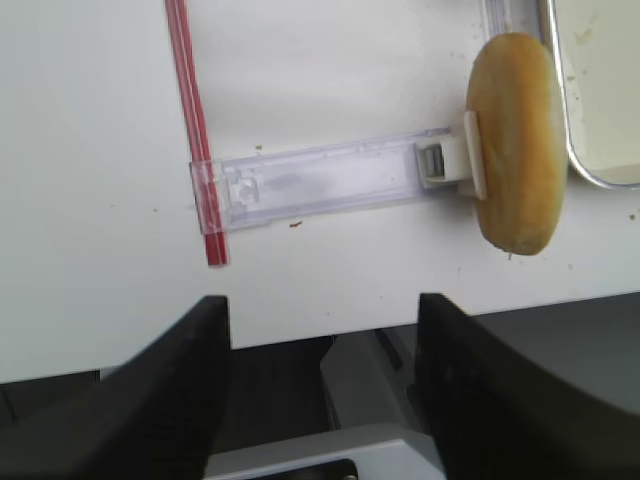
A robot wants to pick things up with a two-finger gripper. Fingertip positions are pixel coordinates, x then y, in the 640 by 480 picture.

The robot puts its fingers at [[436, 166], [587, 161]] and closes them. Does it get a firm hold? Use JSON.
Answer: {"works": true}

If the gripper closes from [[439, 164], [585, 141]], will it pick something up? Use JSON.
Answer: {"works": true}

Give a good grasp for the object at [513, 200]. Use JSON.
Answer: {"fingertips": [[455, 191], [567, 122]]}

